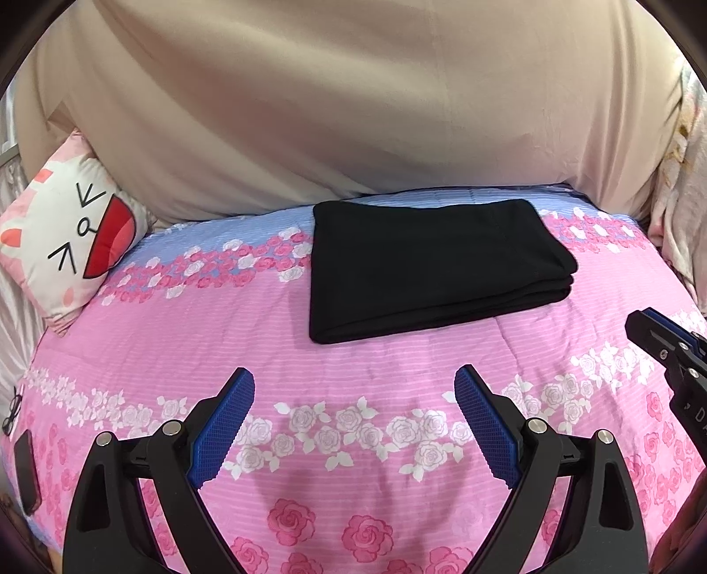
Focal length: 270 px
Input: I need the actual distance from the point at 279,127 to the large beige sheet @ 332,110, not the on-screen one. No need to be exact.
Output: 8 cm
Input: Tell me the distance from the viewpoint to the point at 321,467. No need to be exact.
Output: 17 cm
Input: Depth of the point at 289,258 from the viewer? No need to be exact.
Output: 38 cm
Input: Give the depth of the pink bedspread @ 177,331 relative to the camera. No need to be exact.
Output: 29 cm
